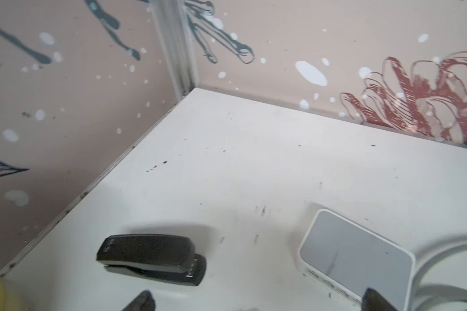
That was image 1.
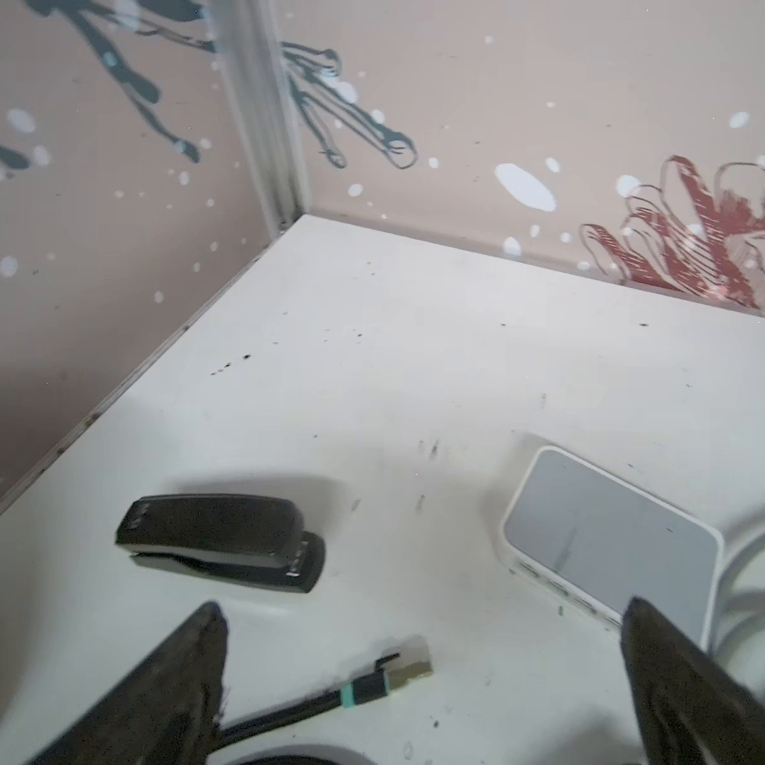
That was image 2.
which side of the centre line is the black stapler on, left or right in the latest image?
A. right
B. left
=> B.
